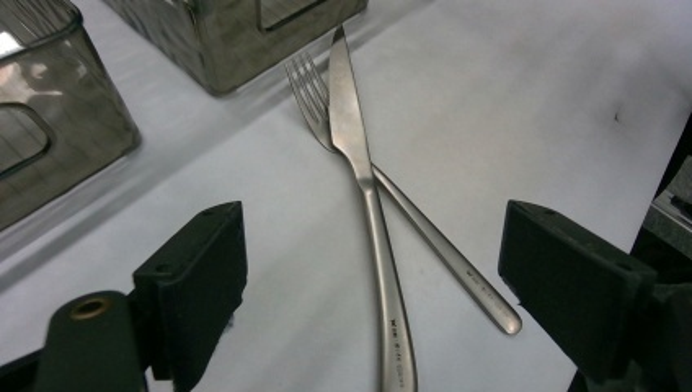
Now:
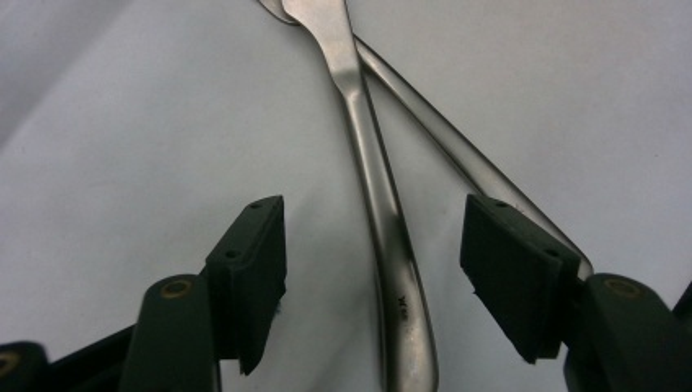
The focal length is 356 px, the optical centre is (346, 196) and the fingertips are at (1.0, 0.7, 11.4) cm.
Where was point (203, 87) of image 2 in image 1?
[276, 177]
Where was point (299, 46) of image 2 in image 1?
[338, 165]
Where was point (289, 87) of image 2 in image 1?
[329, 185]
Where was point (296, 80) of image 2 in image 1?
[334, 182]
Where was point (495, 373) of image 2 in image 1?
out of view
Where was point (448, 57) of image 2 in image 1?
[427, 183]
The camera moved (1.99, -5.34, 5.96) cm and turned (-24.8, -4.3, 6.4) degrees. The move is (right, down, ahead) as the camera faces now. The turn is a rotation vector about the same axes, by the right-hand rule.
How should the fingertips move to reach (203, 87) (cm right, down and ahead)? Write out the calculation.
Same point in image 1: (276, 177)
Lens distortion: small
Corrected for the turn = (276, 177) rotated by (24.8, 4.3, -6.4) degrees = (286, 17)
Parallax in x = 286 - 203 = 83 px
Pixels from centre = 286 - 346 = -60 px
Depth = (focal length · move right - pixels from centre · move ahead) / parallax = (356 · 1.99 - (-60) · 5.96) / 83 = (708.44 - (-357.6)) / 83 = 1066.04 / 83 = 12.8 cm
Right of the camera = (x - centre x) · depth / focal length = (203 - 346) · 12.8 / 356 = -5.1 cm
Down from the camera = (y - centre y) · depth / focal length = (87 - 196) · 12.8 / 356 = -3.9 cm
Offset = (right, down, depth) - fingertips = (-5.1, -3.9, 12.8) - (1.0, 0.7, 11.4) = (-6.1, -4.6, 1.4) cm
Between the fingers? no
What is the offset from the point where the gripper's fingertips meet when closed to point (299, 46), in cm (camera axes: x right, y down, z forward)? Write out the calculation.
Same point in image 1: (338, 165)
Lens distortion: small
Corrected for the turn = (338, 165) rotated by (24.8, 4.3, -6.4) degrees = (352, -8)
Parallax in y = -8 - 46 = -54 px
Pixels from centre = -8 - 196 = -204 px
Depth = (focal length · move down - pixels from centre · move ahead) / parallax = (356 · (-5.34) - (-204) · 5.96) / (-54) = (-1901.04 - (-1215.84)) / (-54) = -685.2 / (-54) = 12.7 cm
Right of the camera = (x - centre x) · depth / focal length = (299 - 346) · 12.7 / 356 = -1.7 cm
Down from the camera = (y - centre y) · depth / focal length = (46 - 196) · 12.7 / 356 = -5.4 cm
Offset = (right, down, depth) - fingertips = (-1.7, -5.4, 12.7) - (1.0, 0.7, 11.4) = (-2.7, -6.1, 1.3) cm
Between the fingers? no
